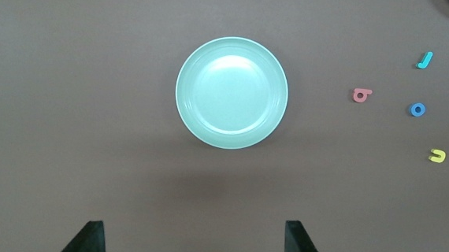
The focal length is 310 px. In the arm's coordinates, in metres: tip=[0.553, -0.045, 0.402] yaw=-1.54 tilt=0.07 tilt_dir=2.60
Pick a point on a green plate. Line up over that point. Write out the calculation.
Green plate: at (231, 94)
Spot straight below the gripper: (218, 113)
Error right in the picture ~ 0.023 m
Error up in the picture ~ 0.034 m
Picture right, in the arm's axes = (cos(yaw), sin(yaw)) = (cos(-1.54), sin(-1.54)) = (0.031, -1.000)
Picture up, in the arm's axes = (-sin(yaw), cos(yaw)) = (1.000, 0.031)
Move = error right * picture right + error up * picture up = 0.023 * (0.031, -1.000) + 0.034 * (1.000, 0.031) = (0.035, -0.022) m
Goal = tip + move = (0.553, -0.045) + (0.035, -0.022) = (0.588, -0.067) m
Length of the move = sqrt(0.035**2 + (-0.022)**2) = 0.041 m
Lined up before moving (within 0.02 m)? 0.041 >= 0.02, so no
